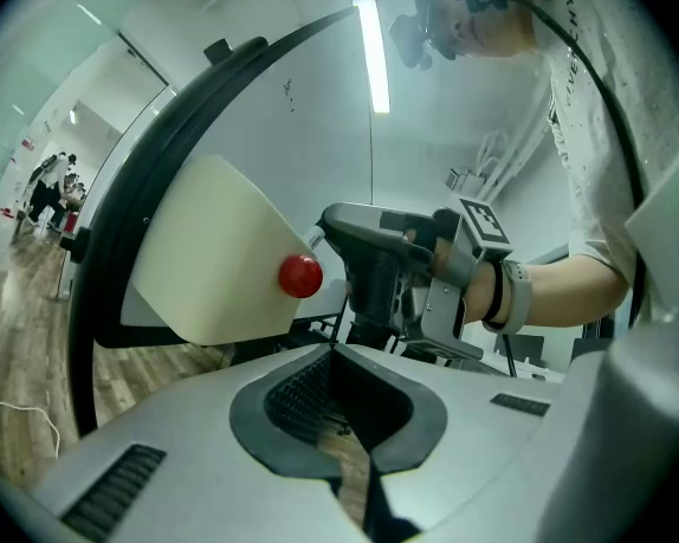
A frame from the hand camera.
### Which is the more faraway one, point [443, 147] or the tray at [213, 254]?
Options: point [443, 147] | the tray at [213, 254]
point [443, 147]

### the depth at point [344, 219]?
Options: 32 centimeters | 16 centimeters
16 centimeters

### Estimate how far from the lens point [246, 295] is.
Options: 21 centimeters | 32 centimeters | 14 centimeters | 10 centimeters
10 centimeters

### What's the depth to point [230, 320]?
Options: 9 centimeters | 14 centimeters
9 centimeters

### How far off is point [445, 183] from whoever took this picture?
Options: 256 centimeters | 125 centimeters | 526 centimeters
256 centimeters

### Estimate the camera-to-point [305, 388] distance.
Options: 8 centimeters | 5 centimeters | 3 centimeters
8 centimeters

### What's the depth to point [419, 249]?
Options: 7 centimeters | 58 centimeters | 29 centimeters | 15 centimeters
15 centimeters

